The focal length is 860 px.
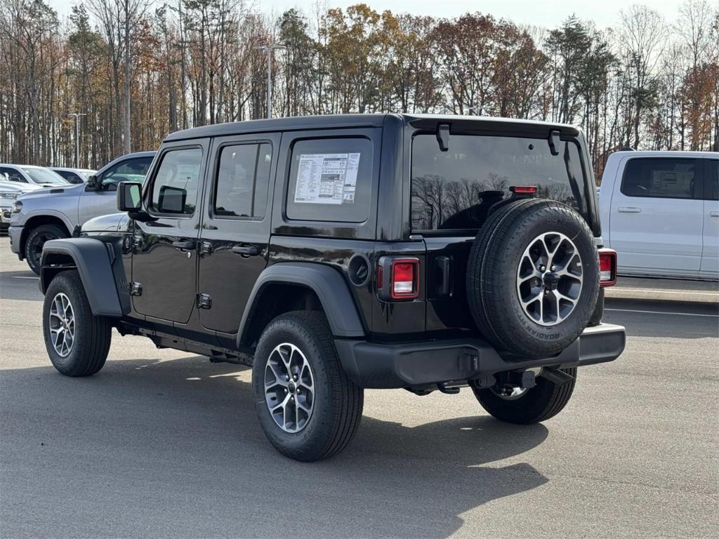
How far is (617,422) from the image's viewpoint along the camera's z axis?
18.6 feet

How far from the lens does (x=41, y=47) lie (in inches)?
2491

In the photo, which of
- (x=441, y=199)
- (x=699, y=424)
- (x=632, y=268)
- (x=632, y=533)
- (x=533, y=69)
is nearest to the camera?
(x=632, y=533)

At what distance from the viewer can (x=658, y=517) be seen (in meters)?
3.99

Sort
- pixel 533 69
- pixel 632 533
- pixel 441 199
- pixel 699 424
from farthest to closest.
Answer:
pixel 533 69 → pixel 699 424 → pixel 441 199 → pixel 632 533

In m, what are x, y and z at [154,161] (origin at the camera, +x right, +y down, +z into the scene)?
(-1.51, -0.80, 6.28)

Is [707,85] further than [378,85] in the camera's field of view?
No

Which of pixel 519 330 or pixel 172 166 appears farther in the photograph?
pixel 172 166

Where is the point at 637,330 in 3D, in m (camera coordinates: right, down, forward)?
(3.05, 0.67, 9.38)

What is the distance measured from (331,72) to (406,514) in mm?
53539

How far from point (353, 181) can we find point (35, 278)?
34.2 feet

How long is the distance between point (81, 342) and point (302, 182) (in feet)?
8.99

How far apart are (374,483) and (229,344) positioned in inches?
56.2

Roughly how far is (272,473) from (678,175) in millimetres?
8014

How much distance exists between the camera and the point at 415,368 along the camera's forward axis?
424 centimetres

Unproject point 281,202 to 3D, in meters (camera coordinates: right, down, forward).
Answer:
(-0.45, -0.39, 4.96)

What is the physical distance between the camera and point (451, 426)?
5594mm

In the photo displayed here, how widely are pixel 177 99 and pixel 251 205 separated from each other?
60.1 metres

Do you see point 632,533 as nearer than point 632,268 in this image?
Yes

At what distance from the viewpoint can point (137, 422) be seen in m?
5.55

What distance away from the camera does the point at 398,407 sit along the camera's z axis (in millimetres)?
6047

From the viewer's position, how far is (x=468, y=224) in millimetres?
4570

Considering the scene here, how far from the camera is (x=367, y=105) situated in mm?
53062
